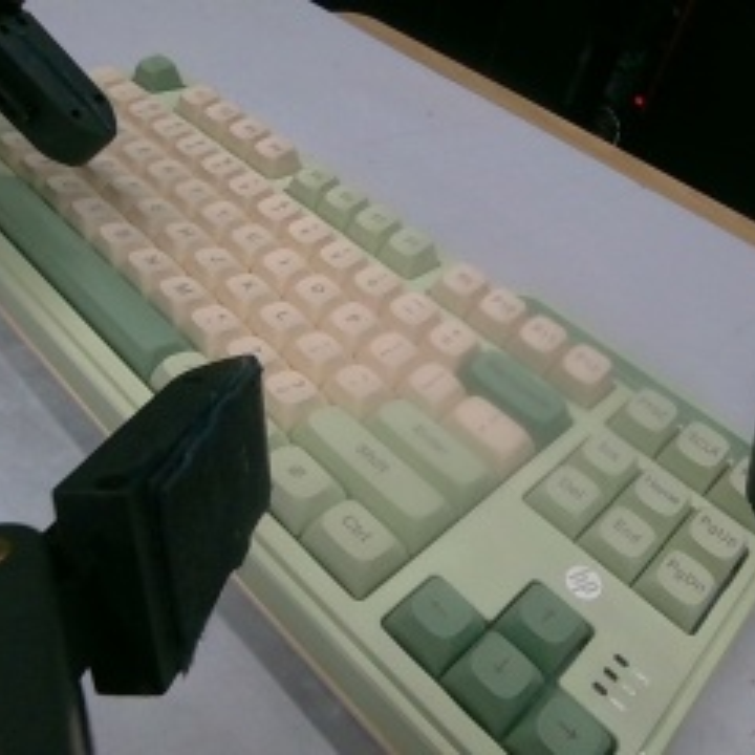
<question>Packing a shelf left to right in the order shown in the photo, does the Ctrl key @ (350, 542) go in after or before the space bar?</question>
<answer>After</answer>
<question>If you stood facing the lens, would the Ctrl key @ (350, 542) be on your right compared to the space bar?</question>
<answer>No</answer>
